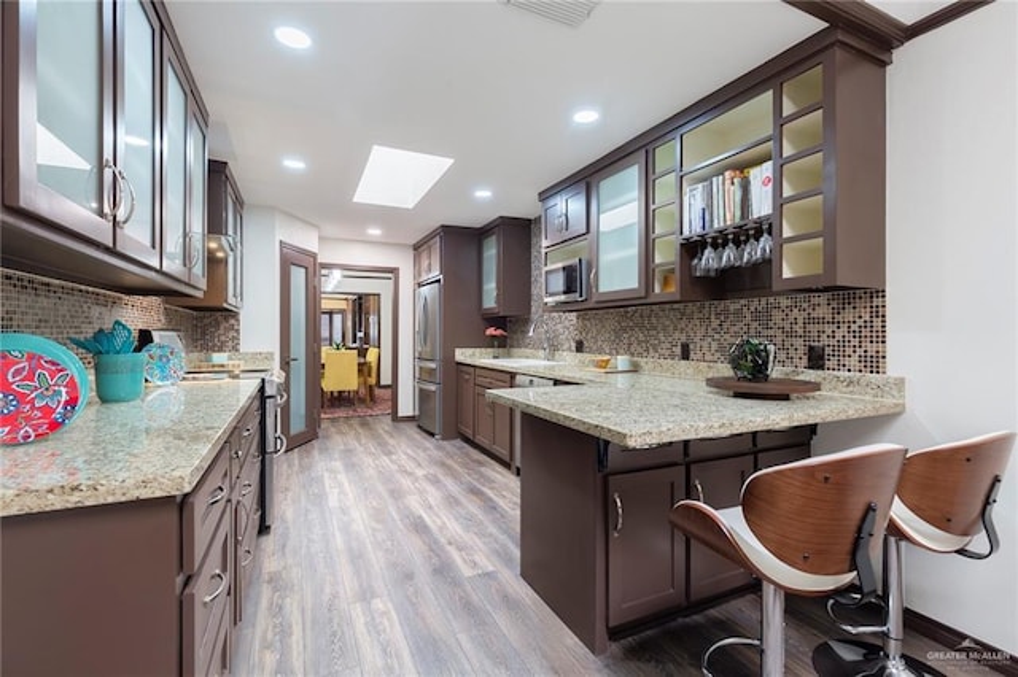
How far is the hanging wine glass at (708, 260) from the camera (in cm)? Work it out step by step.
Endpoints: (709, 239), (709, 276)
True size ≈ 19.4 cm
Size in the image = 276 - 239 = 37 px
Focal length ≈ 460 px
Distance from the camera = focal length × true size / size in the image = 460 × 19.4 / 37 = 241.2 cm
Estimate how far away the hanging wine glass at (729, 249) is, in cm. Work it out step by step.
Endpoints: (727, 234), (734, 267)
True size ≈ 16.9 cm
Size in the image = √((734 - 727)² + (267 - 234)²) = 34 px
Distance from the camera = focal length × true size / size in the image = 460 × 16.9 / 34 = 228.6 cm
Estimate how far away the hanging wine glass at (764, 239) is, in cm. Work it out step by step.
Endpoints: (768, 222), (765, 260)
True size ≈ 17.6 cm
Size in the image = √((768 - 765)² + (260 - 222)²) = 38 px
Distance from the camera = focal length × true size / size in the image = 460 × 17.6 / 38 = 213.1 cm
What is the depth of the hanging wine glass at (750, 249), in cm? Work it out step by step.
Endpoints: (751, 234), (749, 265)
True size ≈ 15.1 cm
Size in the image = √((751 - 749)² + (265 - 234)²) = 31 px
Distance from the camera = focal length × true size / size in the image = 460 × 15.1 / 31 = 224.1 cm
